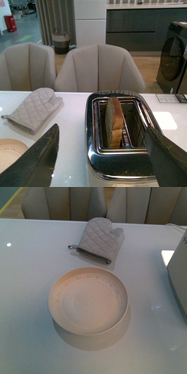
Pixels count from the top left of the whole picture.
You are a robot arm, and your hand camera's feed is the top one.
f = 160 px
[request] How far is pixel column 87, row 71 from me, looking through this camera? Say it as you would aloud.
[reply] thirty-six inches
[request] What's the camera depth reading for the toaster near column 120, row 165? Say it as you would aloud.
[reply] ten inches
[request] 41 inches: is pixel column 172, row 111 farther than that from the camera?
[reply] no
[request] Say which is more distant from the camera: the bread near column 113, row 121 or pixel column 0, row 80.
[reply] pixel column 0, row 80
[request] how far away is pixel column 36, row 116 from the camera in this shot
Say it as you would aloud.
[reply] twenty-three inches
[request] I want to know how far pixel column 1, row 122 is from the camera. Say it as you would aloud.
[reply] twenty-three inches
